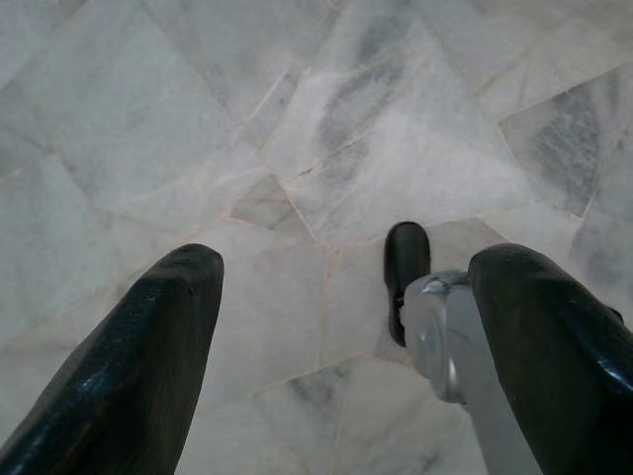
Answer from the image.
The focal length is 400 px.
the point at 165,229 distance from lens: 0.656 m.
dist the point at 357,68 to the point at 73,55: 0.469 m.
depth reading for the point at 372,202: 0.625 m.
